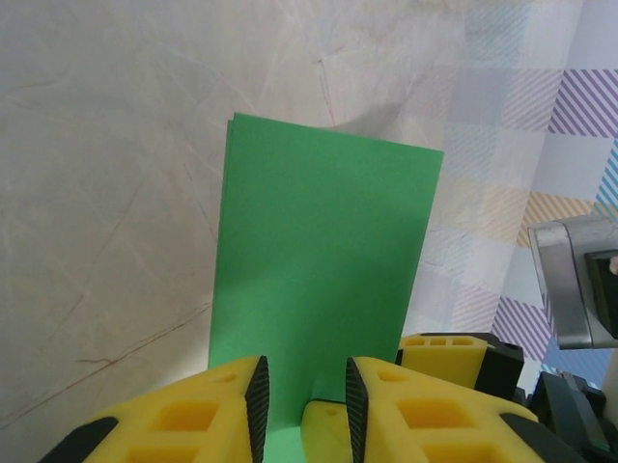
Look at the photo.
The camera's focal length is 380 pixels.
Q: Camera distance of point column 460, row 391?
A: 71 mm
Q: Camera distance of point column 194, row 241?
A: 89 mm
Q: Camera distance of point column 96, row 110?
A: 65 mm
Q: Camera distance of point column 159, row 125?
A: 74 mm
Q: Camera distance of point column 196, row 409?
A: 71 mm
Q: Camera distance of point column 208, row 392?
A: 72 mm
